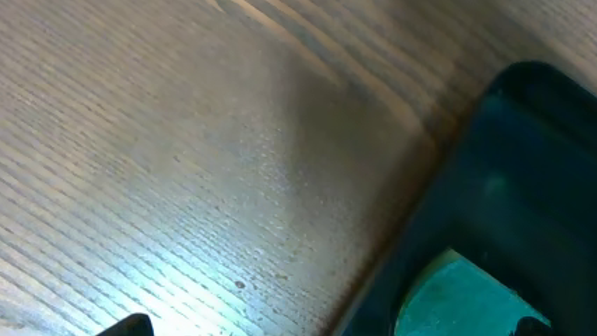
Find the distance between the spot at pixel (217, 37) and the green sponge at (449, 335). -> 19.4 cm
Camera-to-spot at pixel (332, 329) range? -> 24.2 cm
